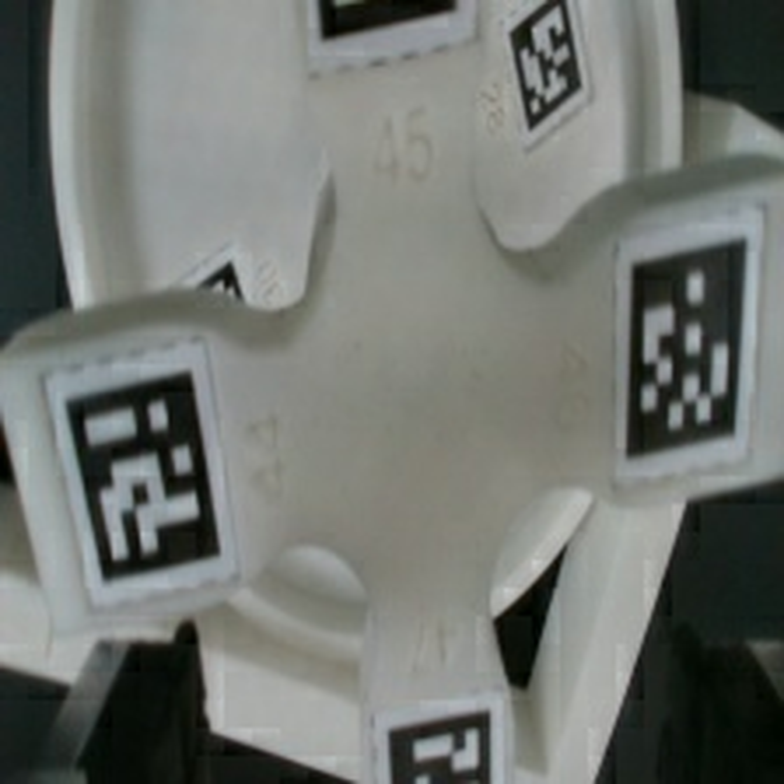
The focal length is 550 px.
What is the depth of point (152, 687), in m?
0.071
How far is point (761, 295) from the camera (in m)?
0.094
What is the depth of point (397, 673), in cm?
10.3
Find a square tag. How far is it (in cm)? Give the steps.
Position in the image: (138, 435)
Edge pixels: (66, 490), (217, 460)
Size in pixels = sqrt((217 - 66)^2 + (490 - 460)^2) = 154 px
Actual size: about 2.4 cm
Depth = focal length * actual size / size in pixels = 550 * 2.4 / 154 = 8.6 cm
